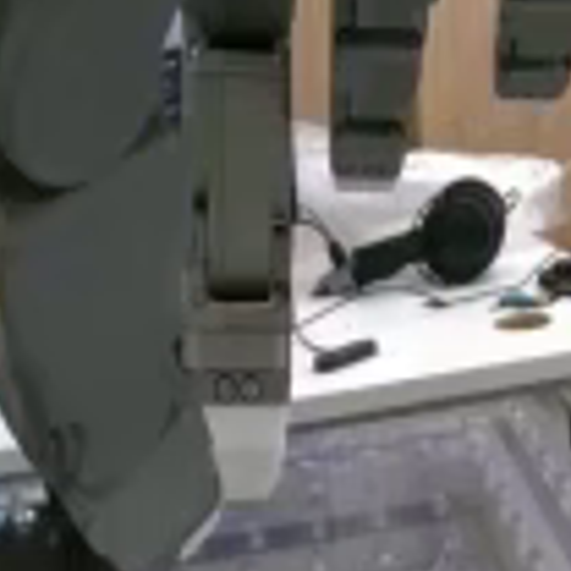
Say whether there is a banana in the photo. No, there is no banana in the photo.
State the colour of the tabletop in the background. The tabletop is white.
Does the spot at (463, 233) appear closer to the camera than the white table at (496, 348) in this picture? no
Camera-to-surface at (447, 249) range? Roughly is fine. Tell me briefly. The depth at the surface at (447, 249) is 94 centimetres.
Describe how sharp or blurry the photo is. The photo is blurry and low in detail.
